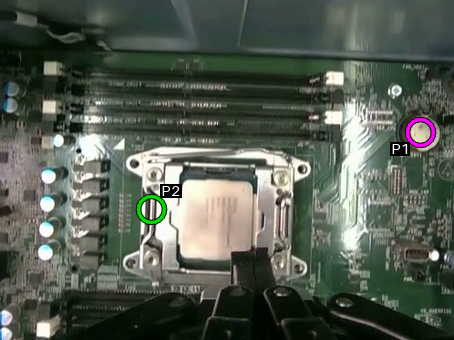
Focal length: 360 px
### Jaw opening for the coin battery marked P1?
around 2.3 cm

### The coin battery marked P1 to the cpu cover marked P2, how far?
around 15.5 cm

